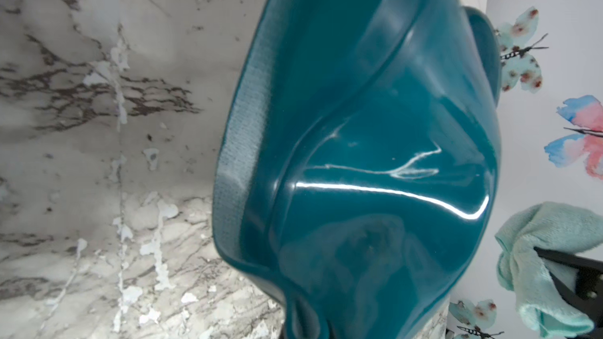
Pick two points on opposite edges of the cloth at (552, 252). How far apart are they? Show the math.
True size ≈ 12.7 cm
Edges: (530, 328), (566, 204)
Apparent size = √((566 − 530)² + (328 − 204)²) = 129 px
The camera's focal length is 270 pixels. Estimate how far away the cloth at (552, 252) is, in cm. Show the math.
Depth = focal length × true size ÷ apparent size = 270 × 12.7 ÷ 129 = 26.6 cm
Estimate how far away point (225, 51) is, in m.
0.15
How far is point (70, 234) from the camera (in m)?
0.11
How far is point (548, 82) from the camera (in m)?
0.52
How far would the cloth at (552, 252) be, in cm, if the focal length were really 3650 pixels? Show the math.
Depth = focal length × true size ÷ apparent size = 3650 × 12.7 ÷ 129 = 359.3 cm
